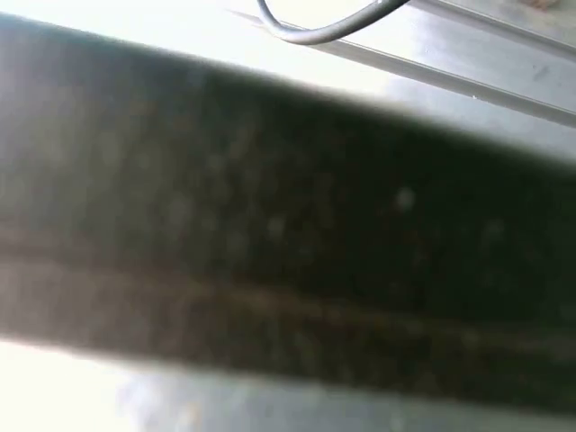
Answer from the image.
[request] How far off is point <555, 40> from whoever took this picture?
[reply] 21.6 centimeters.
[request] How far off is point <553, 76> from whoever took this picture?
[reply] 21.6 centimeters.
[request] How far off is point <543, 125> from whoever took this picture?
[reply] 21.4 centimeters.
